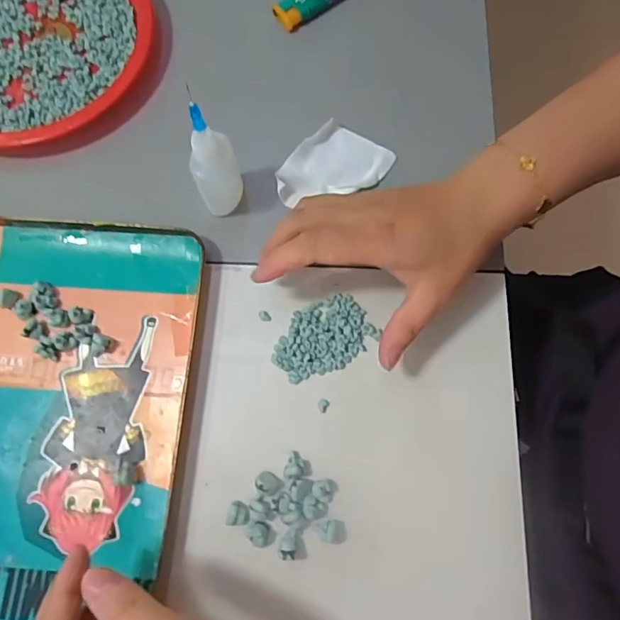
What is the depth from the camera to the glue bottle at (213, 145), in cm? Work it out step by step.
Edge pixels: (186, 84), (232, 213)
Physical span across the line of sight ≈ 8.0 cm
Apparent span = √((232 − 186)² + (213 − 84)²) = 137 px
Focal length ≈ 480 px
Distance from the camera = focal length × physical span ÷ apparent span = 480 × 8.0 ÷ 137 = 28.0 cm
